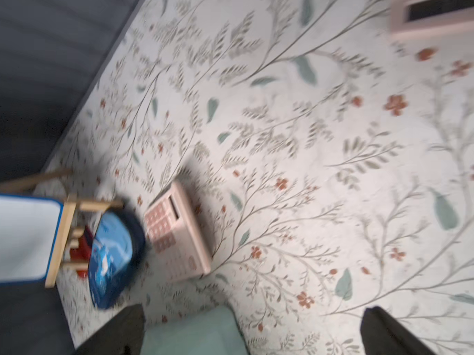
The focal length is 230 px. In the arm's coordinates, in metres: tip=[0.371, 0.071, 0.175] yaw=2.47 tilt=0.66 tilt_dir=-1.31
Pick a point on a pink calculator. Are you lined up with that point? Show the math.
Pink calculator: at (174, 237)
Going straight down, the gripper lands at: (344, 225)
Error right in the image ≈ -0.232 m
Error up in the image ≈ -0.041 m
Image right, in the arm's axes = (cos(yaw), sin(yaw)) = (cos(2.47), sin(2.47)) = (-0.783, 0.622)
Image up, in the arm's axes = (-sin(yaw), cos(yaw)) = (-0.622, -0.783)
Move = error right * image right + error up * image up = -0.232 * (-0.783, 0.622) + (-0.041) * (-0.622, -0.783) = (0.207, -0.112) m
Target = tip + move = (0.371, 0.071) + (0.207, -0.112) = (0.578, -0.041) m
Length of the move = sqrt(0.207^2 + (-0.112)^2) = 0.235 m
Lined up (within 0.02 m)? 0.235 >= 0.02, so no
